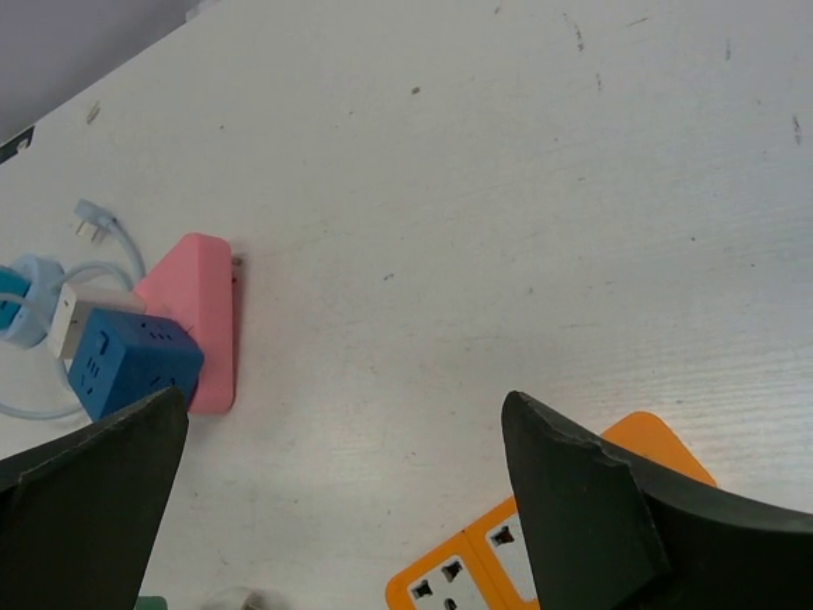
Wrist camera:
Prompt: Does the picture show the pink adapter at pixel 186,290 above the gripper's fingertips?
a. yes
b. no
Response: a.

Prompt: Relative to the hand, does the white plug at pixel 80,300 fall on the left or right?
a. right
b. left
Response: b.

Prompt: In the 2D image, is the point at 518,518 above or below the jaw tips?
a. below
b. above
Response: a.

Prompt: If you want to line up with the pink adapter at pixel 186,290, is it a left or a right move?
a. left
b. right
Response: a.

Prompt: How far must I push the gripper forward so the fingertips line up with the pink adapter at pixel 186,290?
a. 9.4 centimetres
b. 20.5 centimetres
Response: b.

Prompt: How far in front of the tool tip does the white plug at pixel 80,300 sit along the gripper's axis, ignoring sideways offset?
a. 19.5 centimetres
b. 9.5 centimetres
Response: a.

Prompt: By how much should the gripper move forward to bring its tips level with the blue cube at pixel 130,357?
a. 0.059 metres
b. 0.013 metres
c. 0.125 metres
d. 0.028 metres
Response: c.

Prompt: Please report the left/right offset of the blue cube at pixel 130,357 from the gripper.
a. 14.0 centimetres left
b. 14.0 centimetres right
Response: a.

